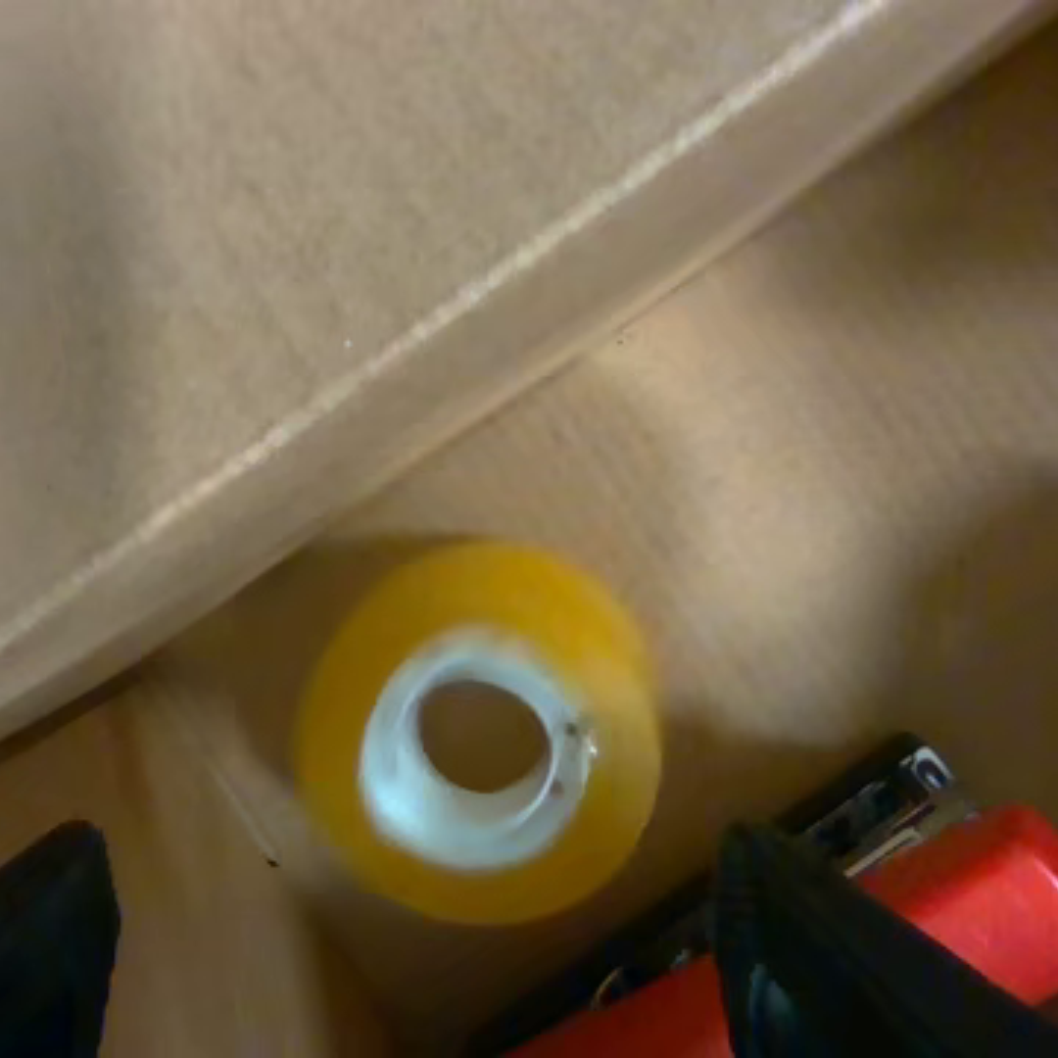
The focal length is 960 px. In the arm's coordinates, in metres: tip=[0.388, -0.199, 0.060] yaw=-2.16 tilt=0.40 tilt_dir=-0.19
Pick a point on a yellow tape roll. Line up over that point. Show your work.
Yellow tape roll: pixel (486, 615)
Spot straight below the gripper: (482, 695)
Offset right in the picture ≈ 0.001 m
Offset up in the picture ≈ 0.014 m
Picture right, in the arm's axes = (cos(yaw), sin(yaw)) = (cos(-2.16), sin(-2.16)) = (-0.556, -0.831)
Picture up, in the arm's axes = (-sin(yaw), cos(yaw)) = (0.831, -0.556)
Move = offset right · picture right + offset up · picture up = 0.001 · (-0.556, -0.831) + 0.014 · (0.831, -0.556) = (0.011, -0.009) m
Target = tip + move = (0.388, -0.199) + (0.011, -0.009) = (0.399, -0.208) m
Distance to move = √(0.011² + (-0.009)²) = 0.014 m
Already lined up (within 0.02 m)? 0.014 < 0.02, so yes
